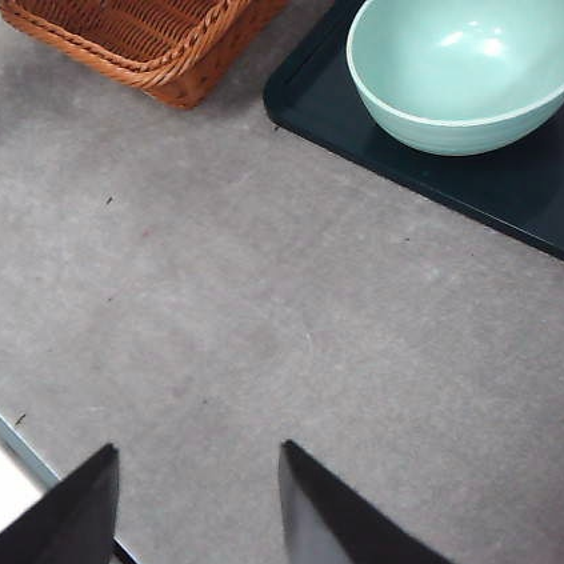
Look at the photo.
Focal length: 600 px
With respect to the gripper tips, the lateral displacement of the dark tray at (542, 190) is 0.182 m to the right.
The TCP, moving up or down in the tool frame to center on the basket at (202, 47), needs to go 0.093 m up.
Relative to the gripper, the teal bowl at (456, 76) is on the right.
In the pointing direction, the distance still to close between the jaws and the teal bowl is 0.282 m.
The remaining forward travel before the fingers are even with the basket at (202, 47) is 0.289 m.
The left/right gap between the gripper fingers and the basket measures 0.003 m to the right.
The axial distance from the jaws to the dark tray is 0.217 m.
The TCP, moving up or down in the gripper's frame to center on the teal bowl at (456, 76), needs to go 0.076 m up.
